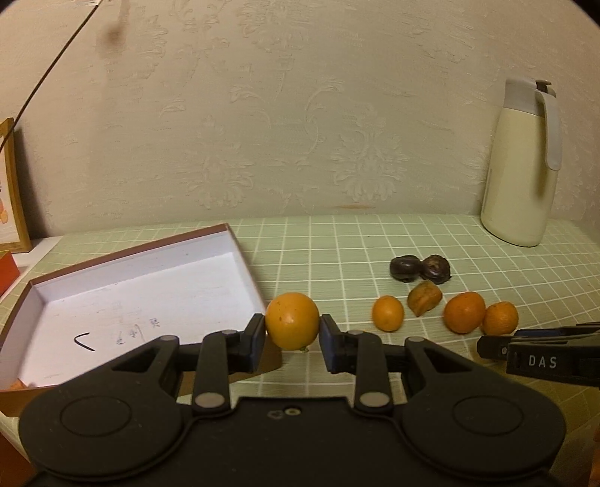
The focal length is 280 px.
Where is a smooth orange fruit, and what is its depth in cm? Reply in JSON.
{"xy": [292, 315], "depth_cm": 13.8}
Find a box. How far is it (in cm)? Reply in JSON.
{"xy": [190, 286], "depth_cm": 32.0}
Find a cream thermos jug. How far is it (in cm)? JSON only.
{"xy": [525, 158], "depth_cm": 28.7}
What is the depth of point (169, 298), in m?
0.301
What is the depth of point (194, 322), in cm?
26.8
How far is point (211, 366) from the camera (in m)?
0.076
